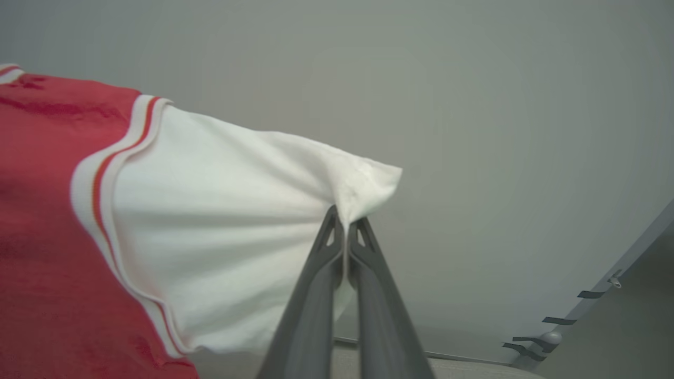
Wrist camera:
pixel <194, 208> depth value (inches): 5.0
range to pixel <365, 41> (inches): 11.5
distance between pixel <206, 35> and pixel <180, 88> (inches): 3.2
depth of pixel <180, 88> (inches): 13.4
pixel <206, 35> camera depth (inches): 11.9
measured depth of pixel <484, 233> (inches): 16.5
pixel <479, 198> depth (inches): 15.2
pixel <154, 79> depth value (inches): 13.4
